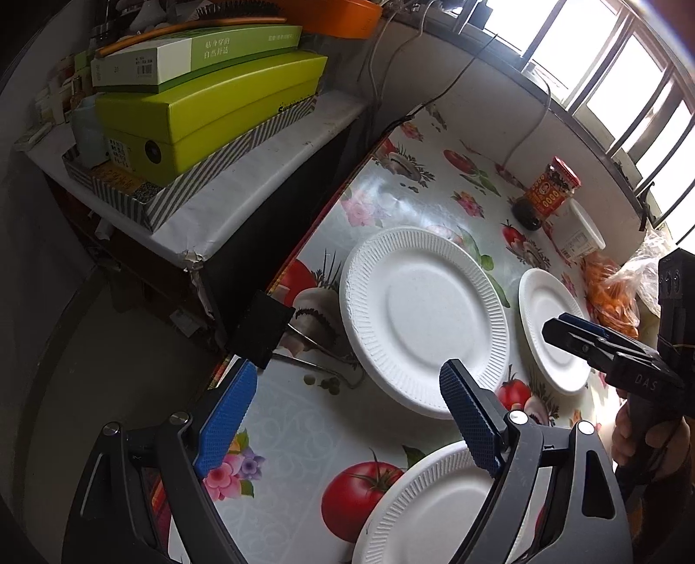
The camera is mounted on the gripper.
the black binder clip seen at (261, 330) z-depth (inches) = 7
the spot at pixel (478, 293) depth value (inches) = 10
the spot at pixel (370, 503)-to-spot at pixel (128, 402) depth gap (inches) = 17
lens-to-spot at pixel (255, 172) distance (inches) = 10
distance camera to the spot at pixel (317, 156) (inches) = 15
